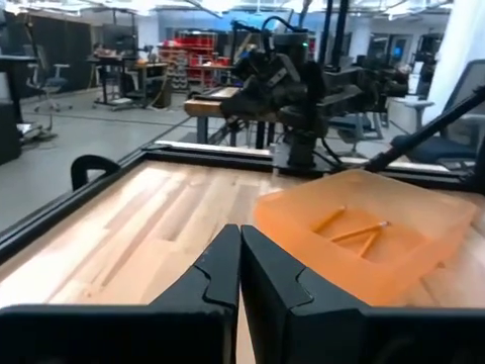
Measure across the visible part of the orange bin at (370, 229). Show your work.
True size ≈ 24.9 cm
Edges: (257, 205), (443, 260)
Size in the image = √((443 - 257)² + (260 - 205)²) = 194 px
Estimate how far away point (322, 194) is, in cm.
52.7
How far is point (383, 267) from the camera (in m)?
0.32
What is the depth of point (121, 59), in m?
5.81
